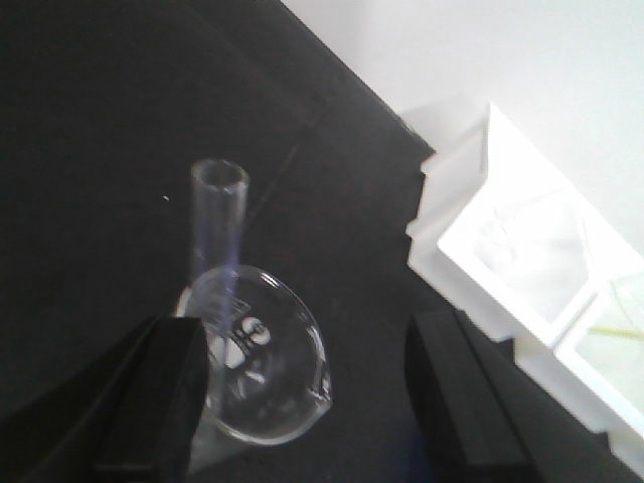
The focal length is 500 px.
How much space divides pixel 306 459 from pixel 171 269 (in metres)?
0.151

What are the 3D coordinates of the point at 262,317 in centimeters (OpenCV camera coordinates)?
(-2.4, 4.8, 25.3)

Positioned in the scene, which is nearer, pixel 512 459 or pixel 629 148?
pixel 512 459

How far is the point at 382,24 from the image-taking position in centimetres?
63.7

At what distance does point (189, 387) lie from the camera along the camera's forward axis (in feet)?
0.326

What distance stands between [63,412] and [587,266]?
525 mm

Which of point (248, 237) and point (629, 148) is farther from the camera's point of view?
point (629, 148)

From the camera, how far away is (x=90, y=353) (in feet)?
0.898

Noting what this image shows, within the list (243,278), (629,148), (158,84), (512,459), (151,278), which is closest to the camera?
(512,459)

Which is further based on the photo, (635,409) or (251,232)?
(635,409)

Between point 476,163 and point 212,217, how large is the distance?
397 mm

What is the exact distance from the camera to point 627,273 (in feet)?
2.145

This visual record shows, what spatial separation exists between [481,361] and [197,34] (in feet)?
1.575

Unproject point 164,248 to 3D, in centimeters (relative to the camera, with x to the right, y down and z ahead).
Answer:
(-9.8, 1.7, 33.9)

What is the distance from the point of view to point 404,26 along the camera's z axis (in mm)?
631

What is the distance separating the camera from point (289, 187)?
45.8 cm

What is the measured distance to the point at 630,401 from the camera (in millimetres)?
530

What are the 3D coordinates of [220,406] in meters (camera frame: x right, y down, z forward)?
(-0.040, 0.084, 0.228)

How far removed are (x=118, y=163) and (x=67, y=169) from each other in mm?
36

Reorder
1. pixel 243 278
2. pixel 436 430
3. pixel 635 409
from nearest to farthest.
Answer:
pixel 436 430 < pixel 243 278 < pixel 635 409

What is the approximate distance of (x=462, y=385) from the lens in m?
0.088

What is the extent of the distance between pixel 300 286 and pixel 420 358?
0.299 m

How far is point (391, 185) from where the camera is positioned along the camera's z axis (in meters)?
0.578
